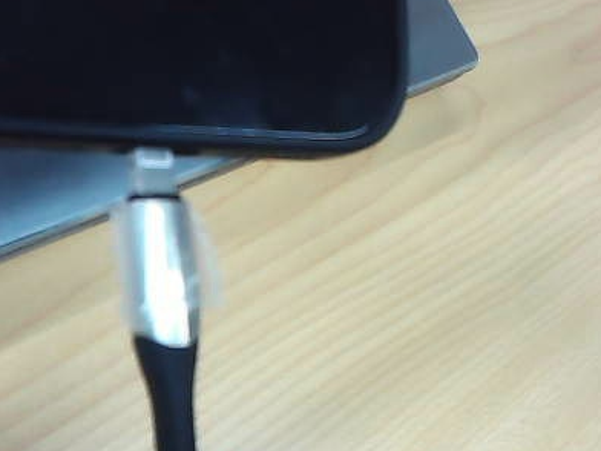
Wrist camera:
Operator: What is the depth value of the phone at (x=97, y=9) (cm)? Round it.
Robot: About 8 centimetres.
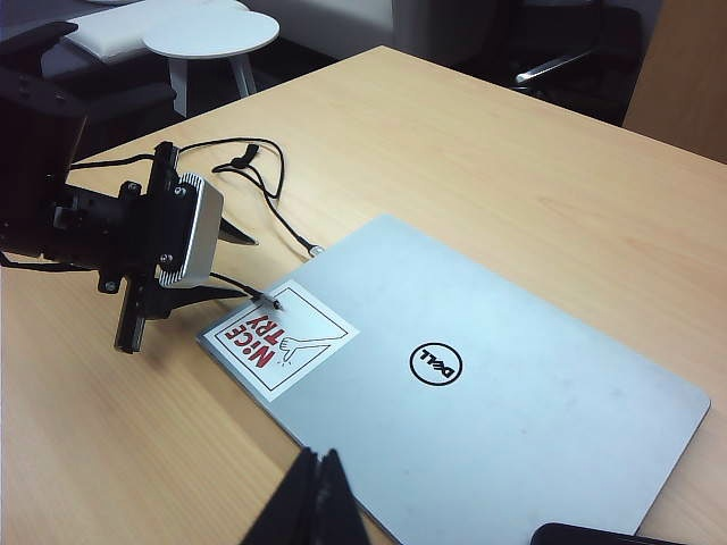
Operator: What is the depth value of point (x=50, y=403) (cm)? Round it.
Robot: About 40 centimetres.
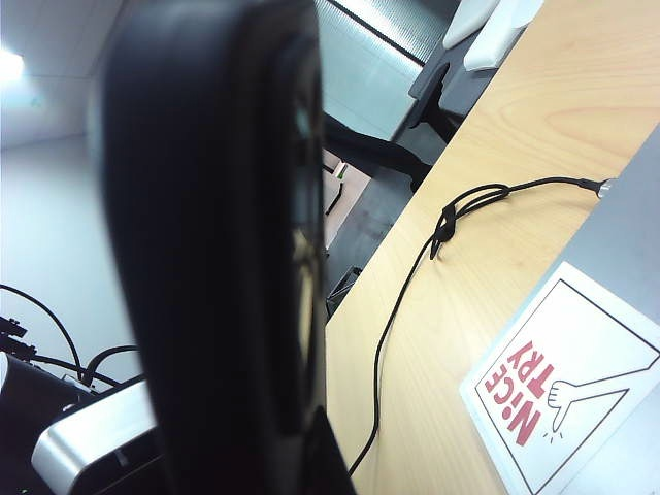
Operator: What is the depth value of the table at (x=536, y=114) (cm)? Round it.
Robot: About 42 centimetres.
